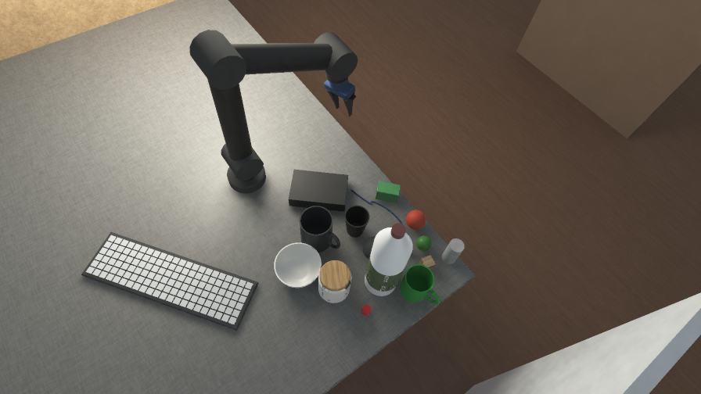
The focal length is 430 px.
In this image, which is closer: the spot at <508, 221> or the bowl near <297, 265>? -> bowl near <297, 265>
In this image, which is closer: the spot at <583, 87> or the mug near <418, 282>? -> mug near <418, 282>
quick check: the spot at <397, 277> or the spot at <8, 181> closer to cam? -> spot at <397, 277>
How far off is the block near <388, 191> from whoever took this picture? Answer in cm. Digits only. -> 124.1
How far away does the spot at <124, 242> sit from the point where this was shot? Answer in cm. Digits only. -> 114.2
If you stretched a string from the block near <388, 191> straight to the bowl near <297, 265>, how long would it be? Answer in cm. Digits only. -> 33.5
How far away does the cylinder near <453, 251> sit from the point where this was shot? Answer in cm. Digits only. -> 111.7
